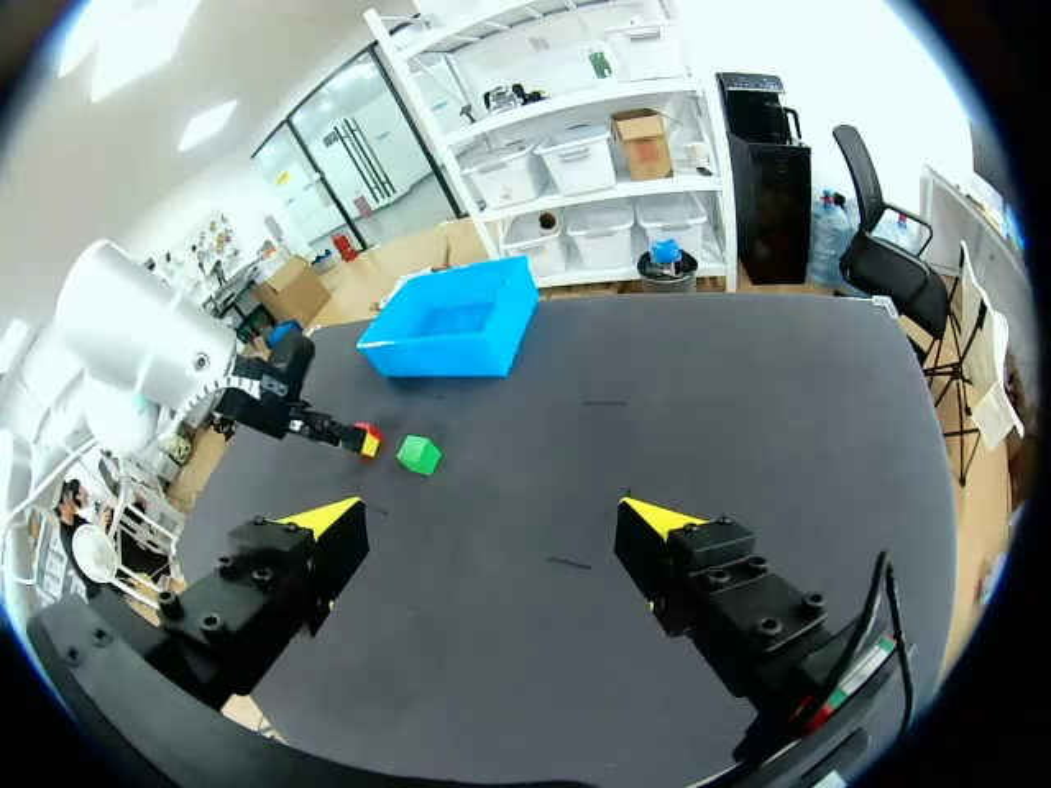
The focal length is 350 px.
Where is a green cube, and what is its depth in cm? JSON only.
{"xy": [417, 452], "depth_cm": 34.8}
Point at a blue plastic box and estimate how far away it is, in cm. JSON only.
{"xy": [454, 324], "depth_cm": 54.0}
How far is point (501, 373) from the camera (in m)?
0.41
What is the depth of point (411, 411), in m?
0.44
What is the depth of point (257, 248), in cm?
359.4
